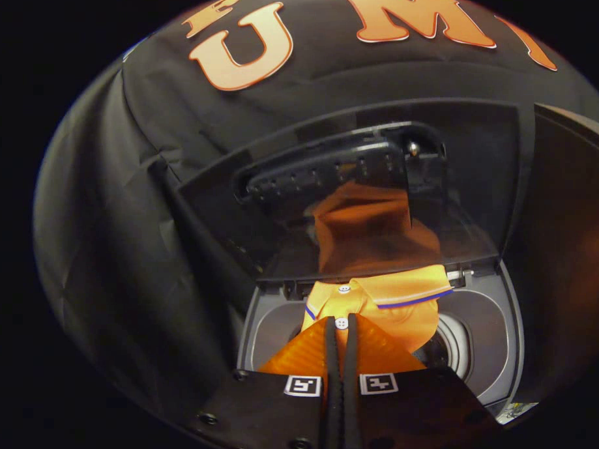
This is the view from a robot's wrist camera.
Comparing how far point (324, 94) and point (333, 375) are from the camera, the nearer is point (333, 375).
Comparing how far point (199, 330) and point (503, 322) are from the camera, the nearer is point (503, 322).
Comparing how far point (297, 111) and point (234, 294) are from the camera, the nearer is point (297, 111).
The camera's distance to point (342, 75) comes out to 14.1 in.
